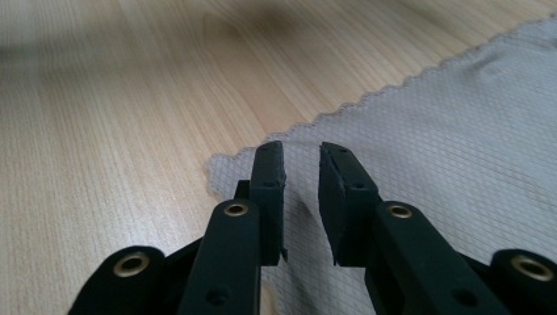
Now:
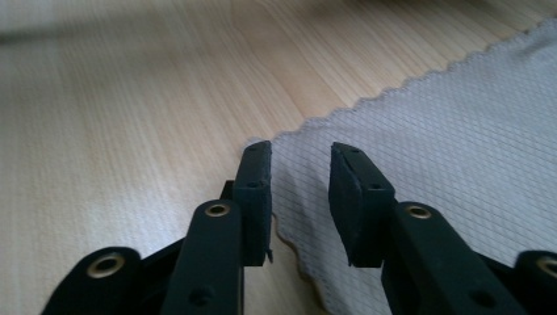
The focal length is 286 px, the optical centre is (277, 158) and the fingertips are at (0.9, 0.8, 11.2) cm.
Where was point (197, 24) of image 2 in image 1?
[171, 46]
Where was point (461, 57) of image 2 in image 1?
[417, 72]
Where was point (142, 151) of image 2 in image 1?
[114, 168]
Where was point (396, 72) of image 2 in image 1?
[355, 88]
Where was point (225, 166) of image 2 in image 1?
[190, 180]
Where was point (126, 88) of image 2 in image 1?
[101, 108]
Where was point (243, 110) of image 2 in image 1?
[210, 127]
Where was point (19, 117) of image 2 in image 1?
[0, 138]
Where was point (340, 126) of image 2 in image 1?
[299, 141]
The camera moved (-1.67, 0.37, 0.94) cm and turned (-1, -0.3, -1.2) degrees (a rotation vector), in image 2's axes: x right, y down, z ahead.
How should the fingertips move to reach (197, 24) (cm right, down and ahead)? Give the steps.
Same point in image 1: (171, 46)
Lens distortion: small
Corrected for the turn = (171, 46) rotated by (1, 0.3, 1.2) degrees = (174, 38)
Shift in x = 174 - 197 = -23 px
Pixels from centre = 174 - 277 = -103 px
Depth = (focal length × move right - pixels from centre × move ahead) / shift = (286 × (-1.67) - (-103) × 0.94) / (-23) = (-477.62 - (-96.82)) / (-23) = -380.8 / (-23) = 16.6 cm
Right of the camera = (x - centre x) × depth / focal length = (197 - 277) × 16.6 / 286 = -4.6 cm
Down from the camera = (y - centre y) × depth / focal length = (24 - 158) × 16.6 / 286 = -7.8 cm
From the fingertips = (right, down, depth) - fingertips = (-4.6, -7.8, 16.6) - (0.9, 0.8, 11.2) = (-5.5, -8.6, 5.4) cm
Is that point where the fingertips would close? no
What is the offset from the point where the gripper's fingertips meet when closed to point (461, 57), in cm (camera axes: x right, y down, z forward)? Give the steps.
Same point in image 1: (417, 72)
Lens distortion: small
Corrected for the turn = (417, 72) rotated by (1, 0.3, 1.2) degrees = (421, 69)
Shift in x = 421 - 461 = -40 px
Pixels from centre = 421 - 277 = 144 px
Depth = (focal length × move right - pixels from centre × move ahead) / shift = (286 × (-1.67) - 144 × 0.94) / (-40) = (-477.62 - 135.36) / (-40) = -612.98 / (-40) = 15.3 cm
Right of the camera ≈ 10.0 cm
Down from the camera ≈ -5.5 cm
From the fingertips = (right, down, depth) - fingertips = (10.0, -5.5, 15.3) - (0.9, 0.8, 11.2) = (9.1, -6.3, 4.1) cm
Is that point where the fingertips would close? no
